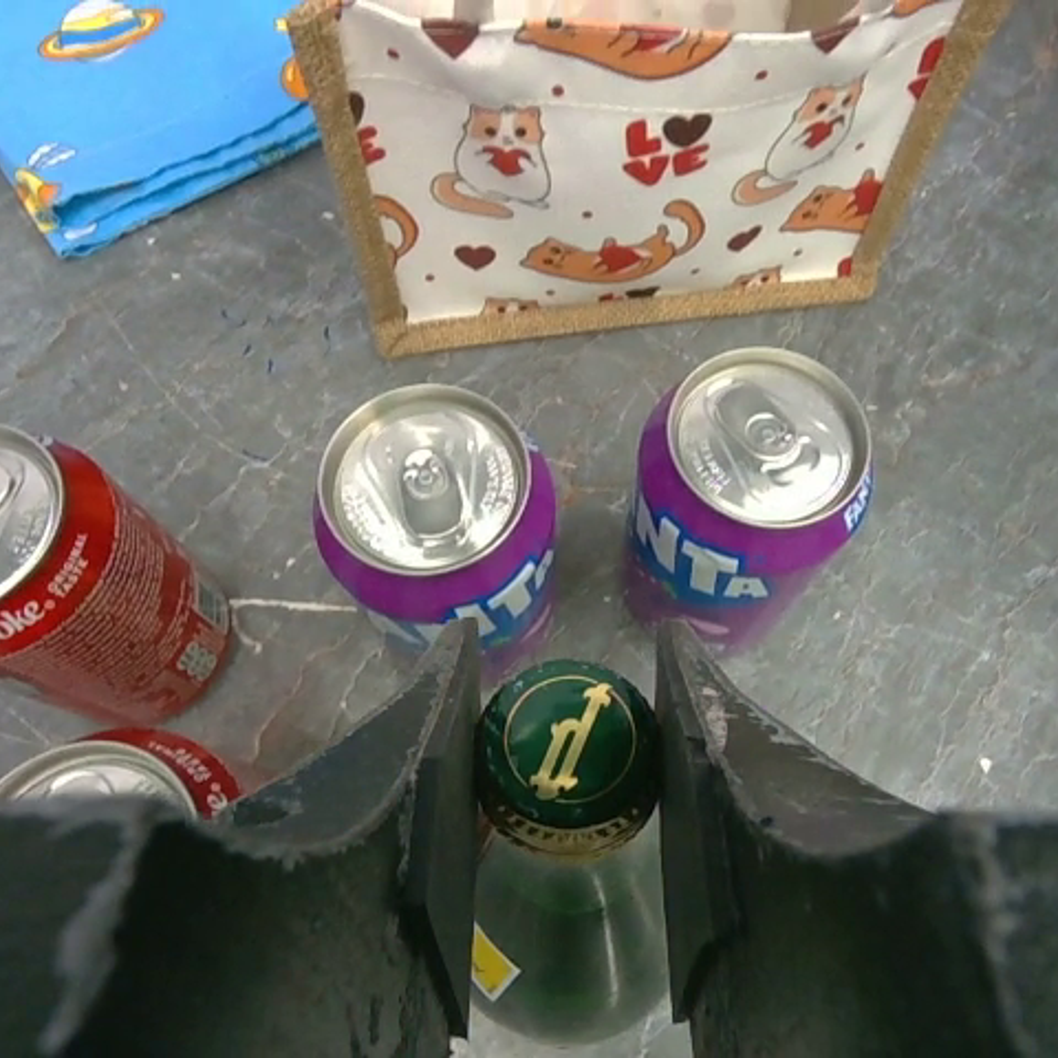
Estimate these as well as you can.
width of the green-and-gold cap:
0.7 inches.
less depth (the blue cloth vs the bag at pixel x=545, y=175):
The bag.
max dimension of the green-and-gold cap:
1.0 inches.
